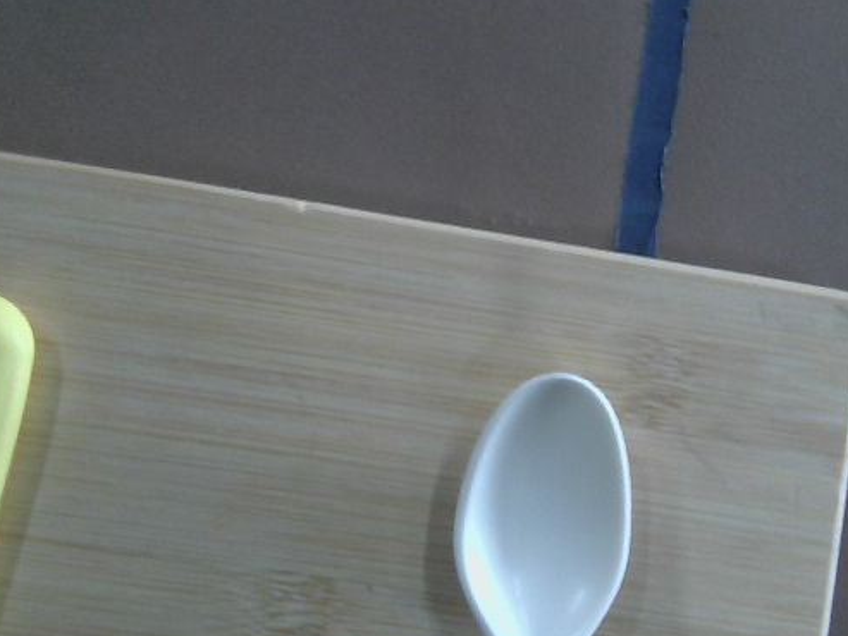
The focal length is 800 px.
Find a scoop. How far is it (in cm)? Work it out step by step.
Pixel: (546, 495)
Edge pixels: (456, 555), (626, 555)
Span in pixels = 626 − 456 = 170 px
Real span ≈ 3.3 cm
Depth = focal length × real span ÷ span in pixels = 800 × 3.3 ÷ 170 = 15.5 cm
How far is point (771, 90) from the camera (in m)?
0.18
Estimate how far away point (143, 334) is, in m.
0.16
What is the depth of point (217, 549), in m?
0.16
